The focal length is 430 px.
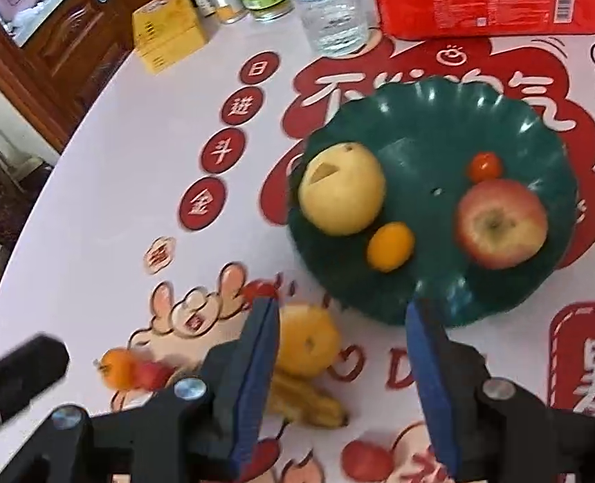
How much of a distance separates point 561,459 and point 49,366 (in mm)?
149

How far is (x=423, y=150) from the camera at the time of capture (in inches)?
14.22

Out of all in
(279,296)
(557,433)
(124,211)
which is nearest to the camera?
(557,433)

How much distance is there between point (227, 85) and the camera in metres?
0.511

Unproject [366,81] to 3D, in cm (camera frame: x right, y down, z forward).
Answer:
(7.4, -17.7, 43.8)

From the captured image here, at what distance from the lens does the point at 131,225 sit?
1.463 ft

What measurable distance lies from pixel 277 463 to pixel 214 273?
176mm

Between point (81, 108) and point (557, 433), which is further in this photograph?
point (81, 108)

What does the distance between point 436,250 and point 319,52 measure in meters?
0.304

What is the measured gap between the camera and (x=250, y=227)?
1.286ft

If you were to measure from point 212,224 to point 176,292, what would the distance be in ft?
0.249

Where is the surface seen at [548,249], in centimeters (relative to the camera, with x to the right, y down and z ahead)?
(18.0, 1.0, 26.7)

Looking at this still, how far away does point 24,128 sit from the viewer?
1.212 metres

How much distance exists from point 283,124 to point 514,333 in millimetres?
312

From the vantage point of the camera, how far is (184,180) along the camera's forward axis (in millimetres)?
451

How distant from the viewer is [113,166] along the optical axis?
51.1 centimetres

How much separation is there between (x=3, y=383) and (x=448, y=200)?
1.061ft

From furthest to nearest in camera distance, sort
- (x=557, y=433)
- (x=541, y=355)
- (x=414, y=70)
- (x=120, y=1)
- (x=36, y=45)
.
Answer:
1. (x=120, y=1)
2. (x=36, y=45)
3. (x=414, y=70)
4. (x=541, y=355)
5. (x=557, y=433)

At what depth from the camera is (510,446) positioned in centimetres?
6.2

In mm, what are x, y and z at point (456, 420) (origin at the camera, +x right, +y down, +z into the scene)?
(30, 36, 74)

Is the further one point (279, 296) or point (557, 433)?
point (279, 296)

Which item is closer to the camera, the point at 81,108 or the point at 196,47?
the point at 196,47

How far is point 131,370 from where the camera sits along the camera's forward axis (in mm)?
334
